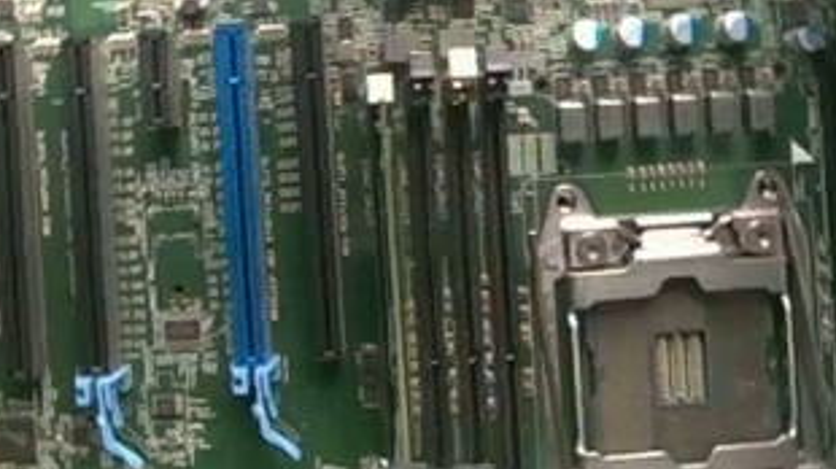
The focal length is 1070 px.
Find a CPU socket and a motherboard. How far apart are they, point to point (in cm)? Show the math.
CPU socket: at (672, 319), depth ~ 29.2 cm
Motherboard: at (308, 211), depth ~ 28.3 cm
Offset across the image ~ 10.4 cm
Depth offset = 29.2 - 28.3 = 0.9 cm
Total distance = sqrt(offset across the image**2 + depth offset**2) = sqrt(10.4**2 + 0.9**2) = 10.4 cm
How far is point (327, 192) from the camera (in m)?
0.285
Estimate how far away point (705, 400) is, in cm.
29.2
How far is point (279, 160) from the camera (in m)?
0.295
